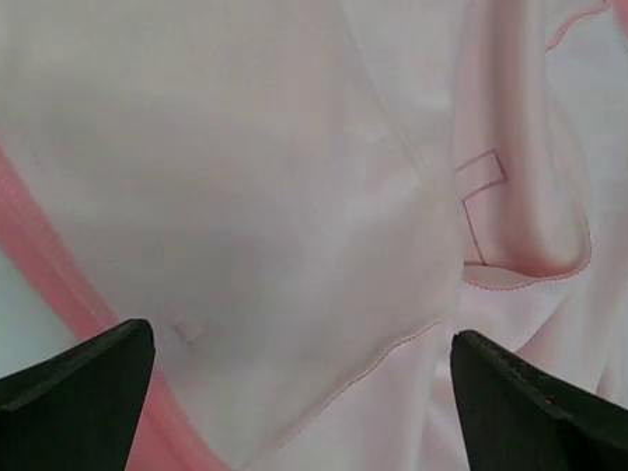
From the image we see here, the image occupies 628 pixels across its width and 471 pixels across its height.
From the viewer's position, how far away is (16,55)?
0.247 metres

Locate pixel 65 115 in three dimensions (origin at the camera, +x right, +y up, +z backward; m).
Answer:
(-0.114, 0.055, -0.258)

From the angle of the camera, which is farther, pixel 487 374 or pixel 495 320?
pixel 495 320

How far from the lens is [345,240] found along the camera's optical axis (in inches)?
12.48

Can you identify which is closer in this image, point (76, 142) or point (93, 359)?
point (93, 359)

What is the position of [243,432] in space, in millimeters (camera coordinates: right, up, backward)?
(-38, -106, -290)

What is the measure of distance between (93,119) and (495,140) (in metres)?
0.254

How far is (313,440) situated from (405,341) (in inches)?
3.13

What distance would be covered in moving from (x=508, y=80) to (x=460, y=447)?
10.37 inches

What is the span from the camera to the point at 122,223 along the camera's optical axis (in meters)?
0.273

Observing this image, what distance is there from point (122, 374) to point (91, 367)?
1.9cm

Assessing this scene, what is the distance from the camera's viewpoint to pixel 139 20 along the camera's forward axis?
271mm

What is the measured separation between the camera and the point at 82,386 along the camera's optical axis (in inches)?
4.20

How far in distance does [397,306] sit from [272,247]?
0.263 ft

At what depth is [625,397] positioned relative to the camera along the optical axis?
48.7cm

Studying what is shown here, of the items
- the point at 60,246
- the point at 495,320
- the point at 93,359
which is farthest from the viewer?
the point at 495,320

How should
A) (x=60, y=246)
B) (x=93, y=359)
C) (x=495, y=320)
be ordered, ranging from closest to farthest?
(x=93, y=359), (x=60, y=246), (x=495, y=320)

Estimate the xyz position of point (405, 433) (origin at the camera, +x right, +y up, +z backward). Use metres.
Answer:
(0.055, -0.119, -0.322)

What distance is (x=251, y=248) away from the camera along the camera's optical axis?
0.988 feet

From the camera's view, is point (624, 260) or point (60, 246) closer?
point (60, 246)

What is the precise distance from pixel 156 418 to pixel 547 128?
29.8 cm

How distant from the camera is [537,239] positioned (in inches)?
14.36

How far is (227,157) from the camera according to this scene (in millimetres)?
295
